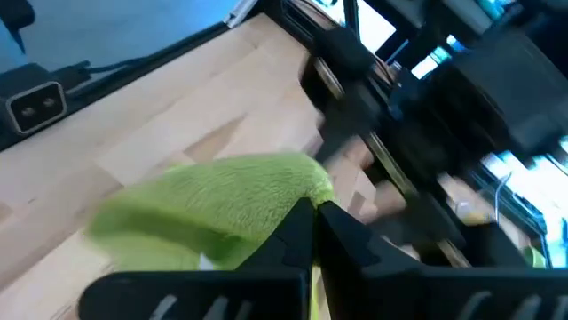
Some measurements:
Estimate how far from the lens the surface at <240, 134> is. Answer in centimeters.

38.0

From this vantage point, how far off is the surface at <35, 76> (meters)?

0.236

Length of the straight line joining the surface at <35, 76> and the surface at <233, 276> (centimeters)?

29.8

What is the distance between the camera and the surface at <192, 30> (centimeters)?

42.9

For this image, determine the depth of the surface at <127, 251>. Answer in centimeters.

25.1

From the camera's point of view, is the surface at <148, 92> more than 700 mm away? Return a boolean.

false

